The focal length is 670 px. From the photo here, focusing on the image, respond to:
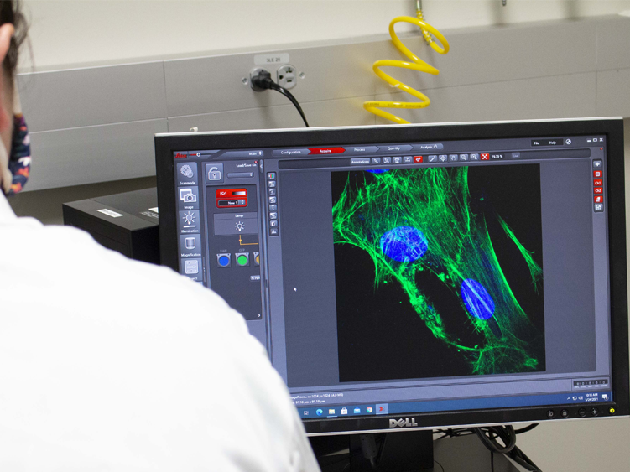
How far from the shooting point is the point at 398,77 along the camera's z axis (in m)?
1.58

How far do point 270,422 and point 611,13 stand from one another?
1.74 metres

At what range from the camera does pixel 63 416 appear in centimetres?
37

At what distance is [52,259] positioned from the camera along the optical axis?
0.41m

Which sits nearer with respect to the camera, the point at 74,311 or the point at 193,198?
the point at 74,311

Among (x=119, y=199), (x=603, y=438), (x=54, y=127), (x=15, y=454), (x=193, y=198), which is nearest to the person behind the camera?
(x=15, y=454)

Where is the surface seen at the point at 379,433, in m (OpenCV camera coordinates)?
(0.09, 0.27, 0.94)

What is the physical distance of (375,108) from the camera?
5.12 ft

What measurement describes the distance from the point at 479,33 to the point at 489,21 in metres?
0.17

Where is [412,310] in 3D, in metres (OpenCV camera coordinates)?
(0.12, 0.09, 0.85)

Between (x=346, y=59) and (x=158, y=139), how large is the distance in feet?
2.65

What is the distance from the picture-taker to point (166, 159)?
0.83 m

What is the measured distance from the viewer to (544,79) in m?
1.68

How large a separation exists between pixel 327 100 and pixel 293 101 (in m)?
0.13

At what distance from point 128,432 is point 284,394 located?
0.13 meters

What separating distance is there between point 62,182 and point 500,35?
3.50 feet

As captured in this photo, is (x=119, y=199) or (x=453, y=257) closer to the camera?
(x=453, y=257)

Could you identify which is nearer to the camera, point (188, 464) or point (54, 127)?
point (188, 464)

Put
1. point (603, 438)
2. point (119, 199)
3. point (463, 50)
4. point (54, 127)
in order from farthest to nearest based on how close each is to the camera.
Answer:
point (603, 438) → point (463, 50) → point (54, 127) → point (119, 199)

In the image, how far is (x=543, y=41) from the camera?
1.66m

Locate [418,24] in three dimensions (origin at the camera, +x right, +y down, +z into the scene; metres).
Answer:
(0.23, -0.48, 1.53)

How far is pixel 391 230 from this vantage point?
2.78ft

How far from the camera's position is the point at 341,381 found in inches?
33.3
